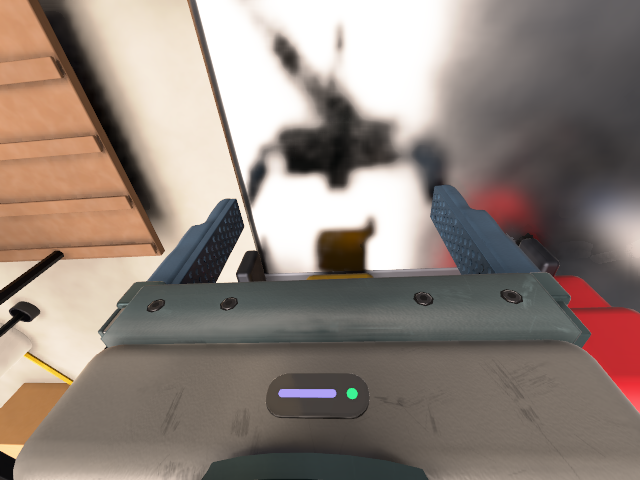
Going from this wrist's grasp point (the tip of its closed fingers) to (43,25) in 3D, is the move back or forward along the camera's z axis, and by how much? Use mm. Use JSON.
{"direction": "forward", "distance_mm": 548}

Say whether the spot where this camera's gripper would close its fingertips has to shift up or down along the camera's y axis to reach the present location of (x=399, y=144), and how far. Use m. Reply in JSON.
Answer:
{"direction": "up", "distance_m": 0.032}

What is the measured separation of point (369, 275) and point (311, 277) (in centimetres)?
3.6

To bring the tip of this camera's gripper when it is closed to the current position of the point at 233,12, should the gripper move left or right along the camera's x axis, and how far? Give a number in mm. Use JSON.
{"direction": "left", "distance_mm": 45}

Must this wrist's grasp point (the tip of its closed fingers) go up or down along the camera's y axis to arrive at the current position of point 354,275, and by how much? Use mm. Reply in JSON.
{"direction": "down", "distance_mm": 41}

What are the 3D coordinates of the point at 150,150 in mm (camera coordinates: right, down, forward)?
(-629, -332, 1034)

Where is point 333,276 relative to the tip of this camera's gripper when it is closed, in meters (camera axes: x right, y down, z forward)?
(0.001, 0.042, 0.011)

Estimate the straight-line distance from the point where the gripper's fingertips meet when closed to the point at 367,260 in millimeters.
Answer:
52

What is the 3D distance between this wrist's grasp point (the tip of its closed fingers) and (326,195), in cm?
1.0

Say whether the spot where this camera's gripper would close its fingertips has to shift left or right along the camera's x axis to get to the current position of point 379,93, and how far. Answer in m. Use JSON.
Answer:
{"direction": "right", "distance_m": 0.021}

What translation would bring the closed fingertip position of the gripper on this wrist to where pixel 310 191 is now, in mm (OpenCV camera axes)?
(-13, -10, 4)

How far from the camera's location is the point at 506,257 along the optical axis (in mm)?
97

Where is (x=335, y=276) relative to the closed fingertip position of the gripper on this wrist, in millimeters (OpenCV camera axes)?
(2, 42, 11)

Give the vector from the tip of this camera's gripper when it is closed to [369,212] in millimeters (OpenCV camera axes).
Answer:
(23, 2, 10)

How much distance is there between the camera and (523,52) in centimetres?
12.3

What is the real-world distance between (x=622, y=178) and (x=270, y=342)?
0.205 metres

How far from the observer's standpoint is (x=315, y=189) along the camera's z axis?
16.6 cm

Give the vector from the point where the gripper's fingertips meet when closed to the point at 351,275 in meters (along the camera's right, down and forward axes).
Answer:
(0.012, 0.041, 0.010)

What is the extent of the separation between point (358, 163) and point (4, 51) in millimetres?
1138

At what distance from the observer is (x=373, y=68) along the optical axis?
0.424 ft
